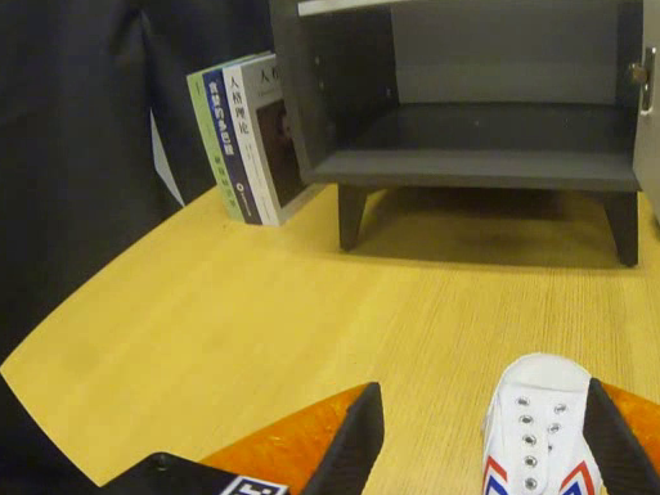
Query: Distance of the wooden table at (x=210, y=325) from the lens?
Result: 438 millimetres.
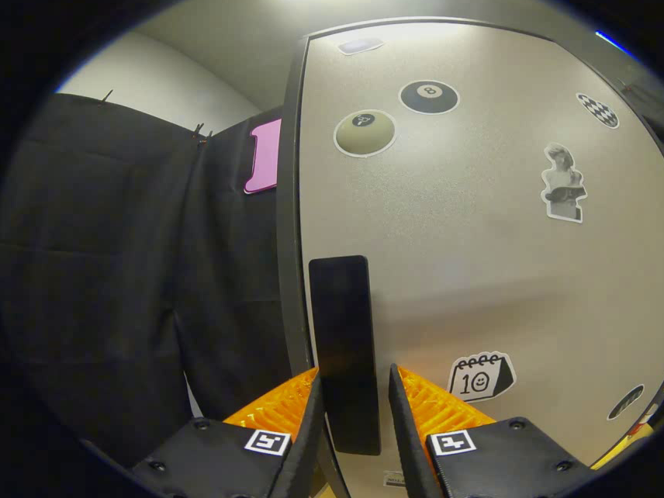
Query: Distance of the shoe cabinet door at (x=482, y=234) from the lens?
Result: 133 millimetres.
